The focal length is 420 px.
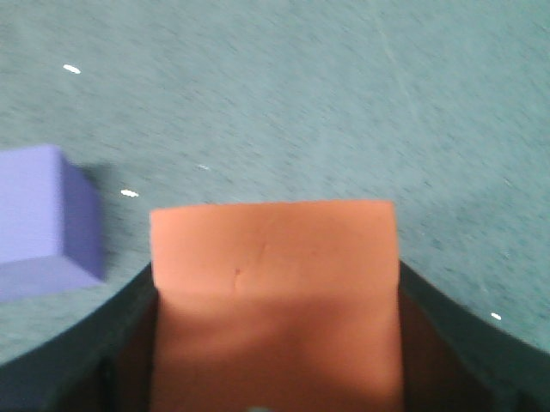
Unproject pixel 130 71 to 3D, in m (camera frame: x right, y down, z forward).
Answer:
(-0.110, -0.087, 0.320)

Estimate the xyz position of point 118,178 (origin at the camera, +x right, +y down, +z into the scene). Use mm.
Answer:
(-104, -5, 280)

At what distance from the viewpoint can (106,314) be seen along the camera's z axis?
0.084m

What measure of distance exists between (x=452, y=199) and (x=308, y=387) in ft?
0.731

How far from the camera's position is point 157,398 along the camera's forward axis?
9.2cm

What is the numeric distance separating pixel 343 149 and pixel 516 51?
0.173 m

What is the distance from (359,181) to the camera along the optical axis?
285 millimetres

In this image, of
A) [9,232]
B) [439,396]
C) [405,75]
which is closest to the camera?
[439,396]

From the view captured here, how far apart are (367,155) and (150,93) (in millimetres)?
164

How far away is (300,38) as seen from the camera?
1.117 feet

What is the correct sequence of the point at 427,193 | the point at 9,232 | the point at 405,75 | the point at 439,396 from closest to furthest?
the point at 439,396
the point at 9,232
the point at 427,193
the point at 405,75

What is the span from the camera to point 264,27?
1.130 ft

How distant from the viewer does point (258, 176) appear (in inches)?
11.22

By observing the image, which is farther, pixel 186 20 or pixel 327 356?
pixel 186 20

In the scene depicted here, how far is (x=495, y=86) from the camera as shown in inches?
12.75

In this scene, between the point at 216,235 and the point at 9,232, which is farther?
the point at 9,232

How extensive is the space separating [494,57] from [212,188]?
0.246 m

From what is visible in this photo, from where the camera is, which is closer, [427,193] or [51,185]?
[51,185]

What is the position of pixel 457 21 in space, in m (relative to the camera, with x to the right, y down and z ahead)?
(0.151, -0.138, 0.352)

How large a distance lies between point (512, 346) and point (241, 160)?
230 mm

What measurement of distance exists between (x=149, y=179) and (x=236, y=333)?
206mm

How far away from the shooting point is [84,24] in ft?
1.114

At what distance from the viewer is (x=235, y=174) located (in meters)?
0.285
